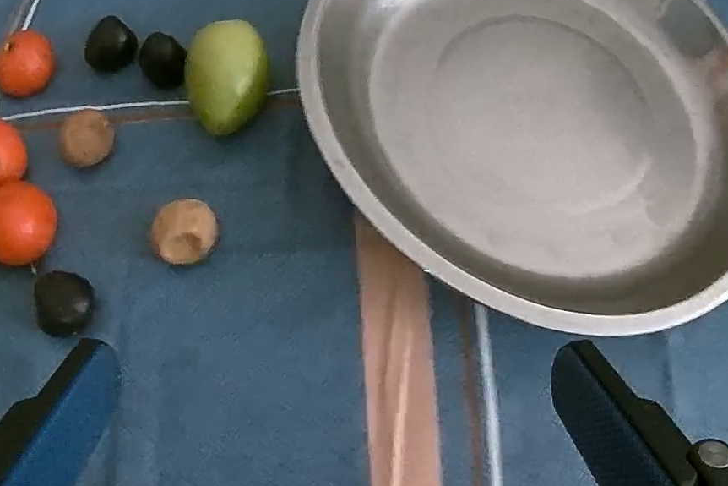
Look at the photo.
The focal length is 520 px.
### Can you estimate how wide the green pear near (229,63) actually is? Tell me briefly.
The breadth of the green pear near (229,63) is about 35 mm.

